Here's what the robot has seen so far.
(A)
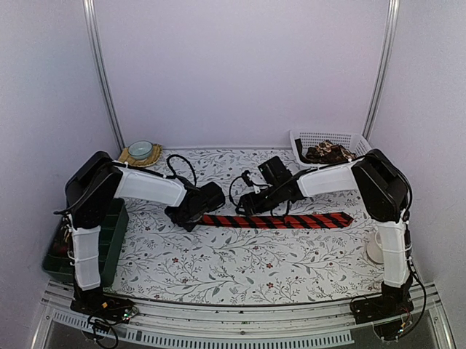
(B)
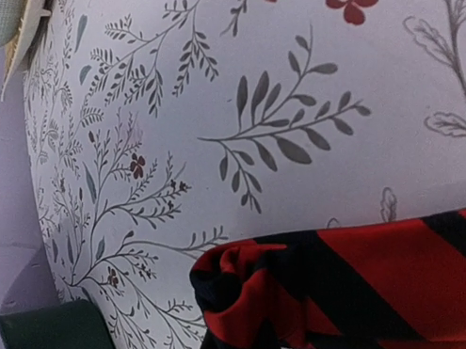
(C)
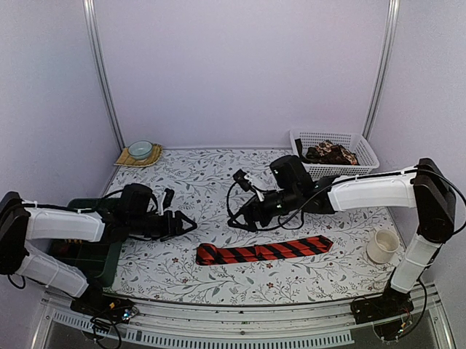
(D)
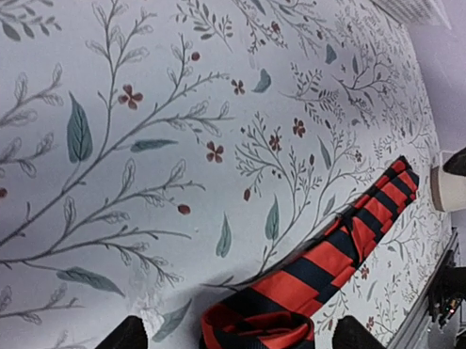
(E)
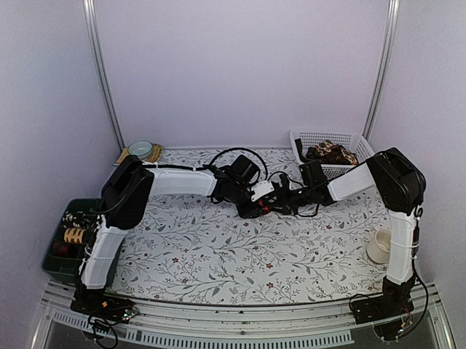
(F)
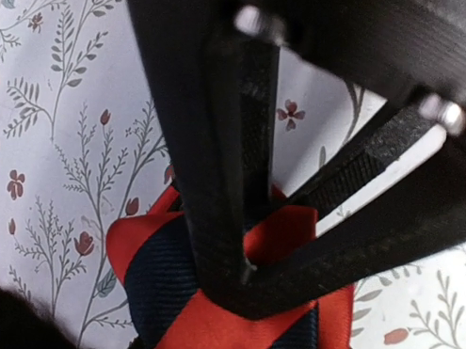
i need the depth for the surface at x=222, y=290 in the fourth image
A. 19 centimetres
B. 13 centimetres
A. 19 centimetres
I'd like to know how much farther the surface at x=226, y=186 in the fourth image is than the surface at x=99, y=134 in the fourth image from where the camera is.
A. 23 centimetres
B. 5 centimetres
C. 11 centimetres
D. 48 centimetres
B. 5 centimetres
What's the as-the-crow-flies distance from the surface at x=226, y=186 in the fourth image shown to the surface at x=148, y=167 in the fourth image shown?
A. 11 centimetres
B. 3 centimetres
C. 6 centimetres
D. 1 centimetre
C. 6 centimetres
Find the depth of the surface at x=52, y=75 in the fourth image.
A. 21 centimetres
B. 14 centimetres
B. 14 centimetres
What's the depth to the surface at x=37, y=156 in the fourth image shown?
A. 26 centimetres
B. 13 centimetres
B. 13 centimetres
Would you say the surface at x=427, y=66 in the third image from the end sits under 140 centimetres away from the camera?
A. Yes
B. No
A. Yes
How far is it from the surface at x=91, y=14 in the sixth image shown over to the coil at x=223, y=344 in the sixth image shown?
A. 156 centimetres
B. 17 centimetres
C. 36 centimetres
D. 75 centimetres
B. 17 centimetres
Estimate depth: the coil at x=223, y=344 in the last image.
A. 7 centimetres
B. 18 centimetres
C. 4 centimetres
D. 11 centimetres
A. 7 centimetres
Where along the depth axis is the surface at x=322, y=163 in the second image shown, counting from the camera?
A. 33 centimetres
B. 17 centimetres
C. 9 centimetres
C. 9 centimetres
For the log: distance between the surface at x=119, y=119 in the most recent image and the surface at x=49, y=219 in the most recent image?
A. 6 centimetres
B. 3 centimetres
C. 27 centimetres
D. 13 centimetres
A. 6 centimetres
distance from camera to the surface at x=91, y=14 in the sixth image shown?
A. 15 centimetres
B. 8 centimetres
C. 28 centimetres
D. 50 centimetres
A. 15 centimetres
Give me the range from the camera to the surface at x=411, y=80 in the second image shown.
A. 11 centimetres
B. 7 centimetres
B. 7 centimetres
